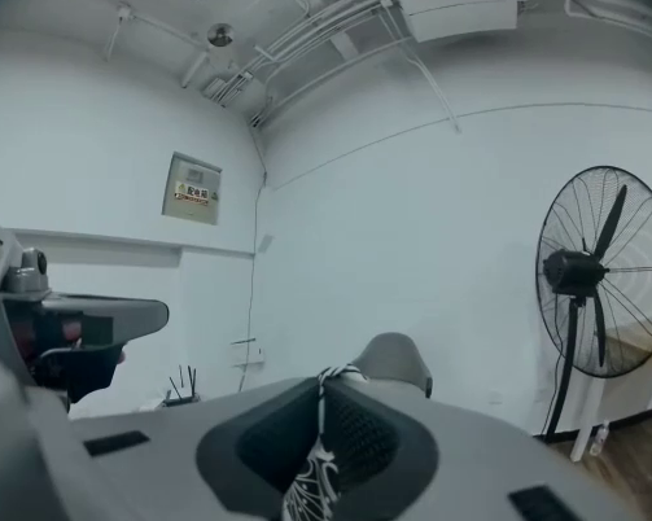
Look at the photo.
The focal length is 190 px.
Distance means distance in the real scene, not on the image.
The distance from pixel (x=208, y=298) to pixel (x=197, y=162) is 120 cm.
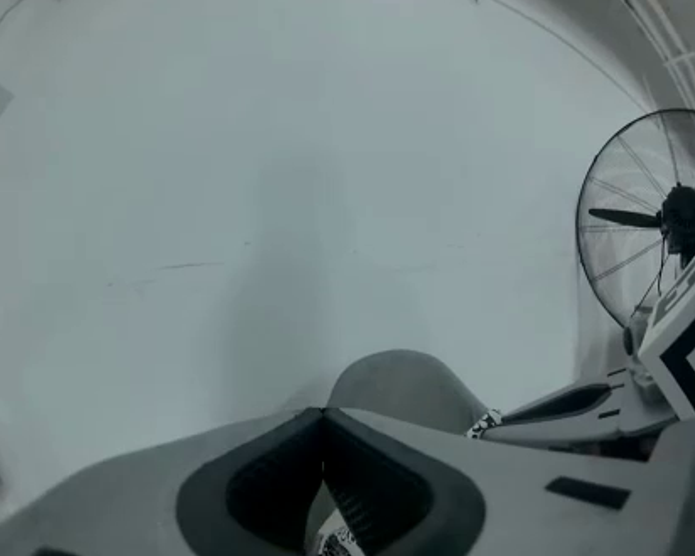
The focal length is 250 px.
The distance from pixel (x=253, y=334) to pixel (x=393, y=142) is 57 cm.
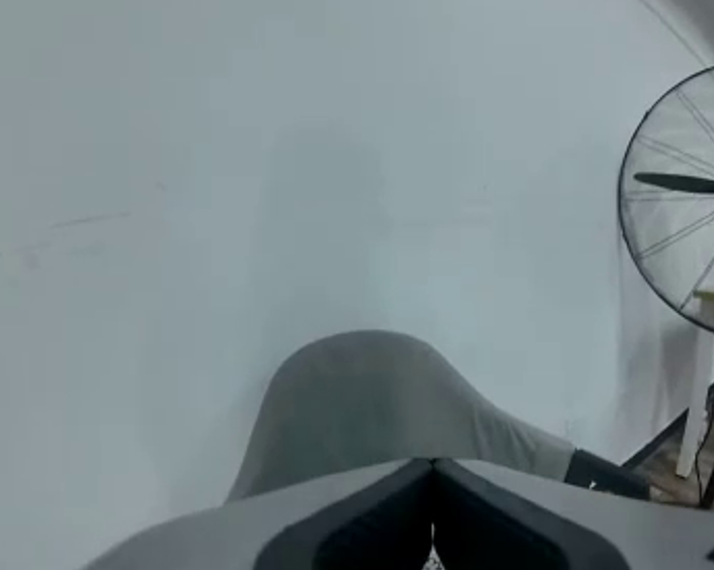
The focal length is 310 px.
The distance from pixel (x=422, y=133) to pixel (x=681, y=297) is 85 cm.
